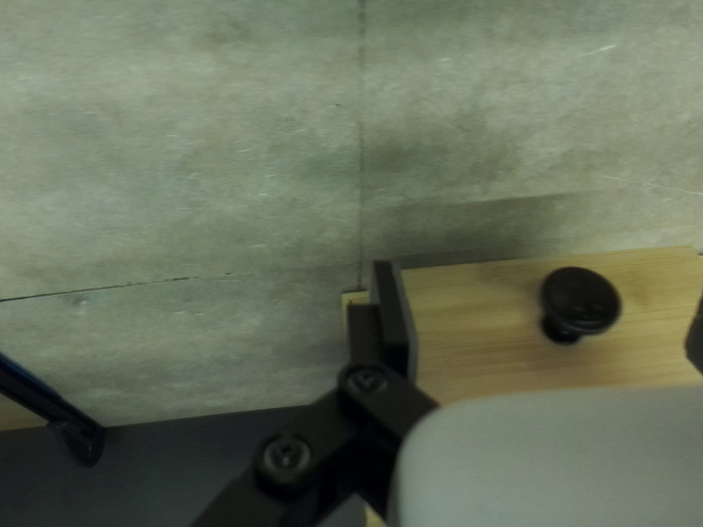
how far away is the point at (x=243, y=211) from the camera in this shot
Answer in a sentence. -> It's 12.7 inches away.
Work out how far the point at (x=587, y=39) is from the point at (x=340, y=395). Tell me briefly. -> Around 8.7 inches.
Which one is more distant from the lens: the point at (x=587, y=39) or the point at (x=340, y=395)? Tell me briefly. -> Looks like the point at (x=587, y=39).
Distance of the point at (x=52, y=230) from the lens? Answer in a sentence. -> That's 12.4 inches.
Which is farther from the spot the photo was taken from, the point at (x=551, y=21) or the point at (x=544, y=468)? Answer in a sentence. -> It would be the point at (x=551, y=21).
